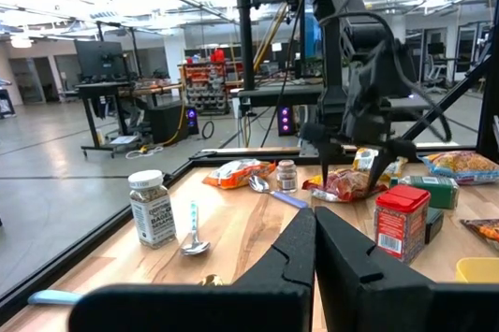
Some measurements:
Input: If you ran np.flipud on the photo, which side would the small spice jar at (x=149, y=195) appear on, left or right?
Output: Left
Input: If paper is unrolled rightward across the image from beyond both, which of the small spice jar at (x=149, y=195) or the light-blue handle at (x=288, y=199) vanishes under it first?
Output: The small spice jar
